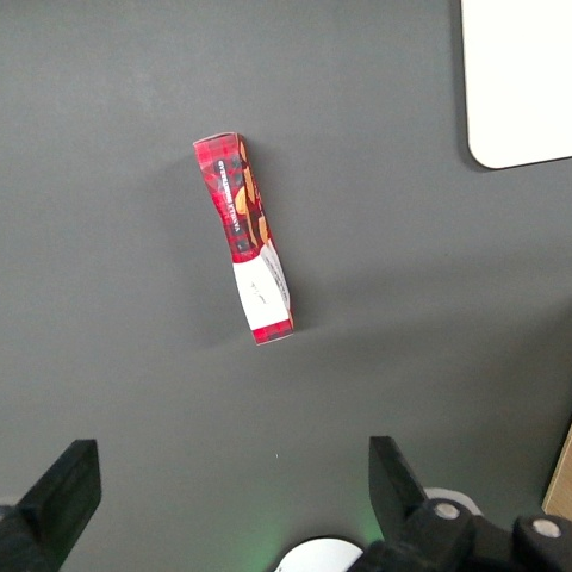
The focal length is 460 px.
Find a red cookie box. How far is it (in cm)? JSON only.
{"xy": [244, 238], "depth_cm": 46.2}
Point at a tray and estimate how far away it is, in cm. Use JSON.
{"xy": [559, 84], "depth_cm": 50.5}
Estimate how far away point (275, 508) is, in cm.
66.5
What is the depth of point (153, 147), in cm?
52.4
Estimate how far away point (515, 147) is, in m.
0.52
